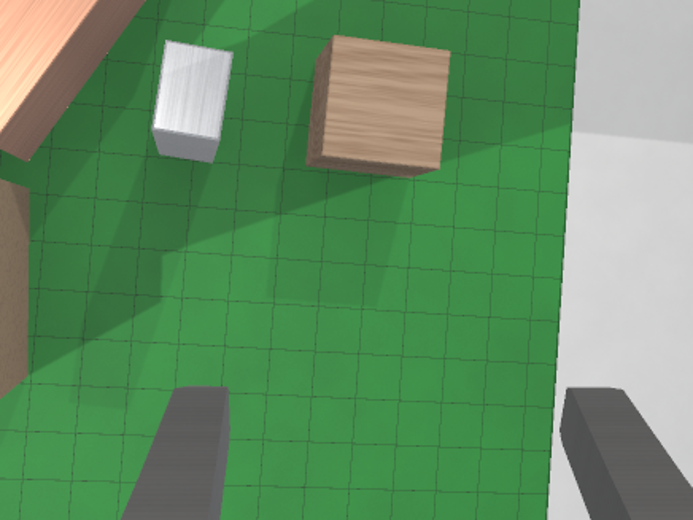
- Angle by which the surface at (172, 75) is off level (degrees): 0
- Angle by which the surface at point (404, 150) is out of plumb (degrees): 90
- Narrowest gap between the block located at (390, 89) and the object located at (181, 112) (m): 0.04
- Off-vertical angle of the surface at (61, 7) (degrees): 90
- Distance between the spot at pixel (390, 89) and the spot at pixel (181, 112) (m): 0.09
